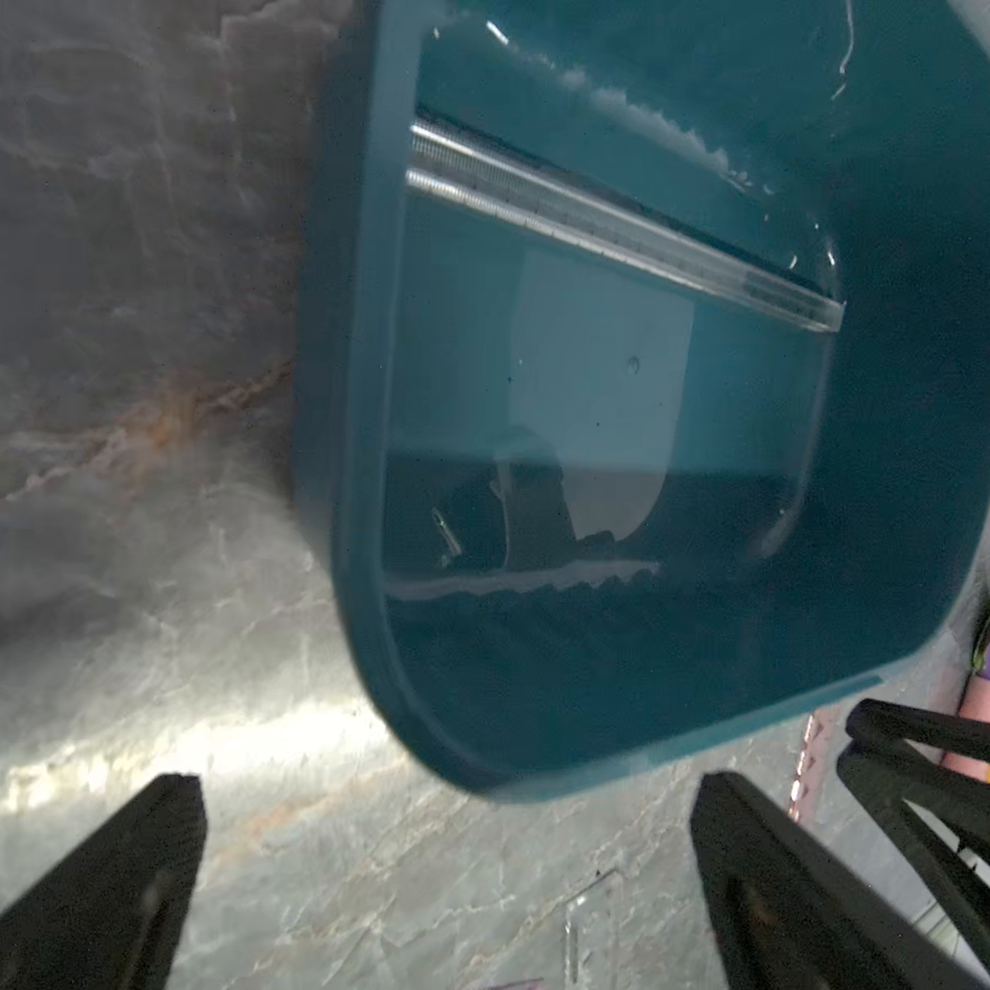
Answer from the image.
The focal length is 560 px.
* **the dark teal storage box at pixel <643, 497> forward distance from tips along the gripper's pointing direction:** 11.0 centimetres
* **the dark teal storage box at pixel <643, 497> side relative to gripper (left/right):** right
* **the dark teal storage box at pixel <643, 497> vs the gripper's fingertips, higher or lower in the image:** higher
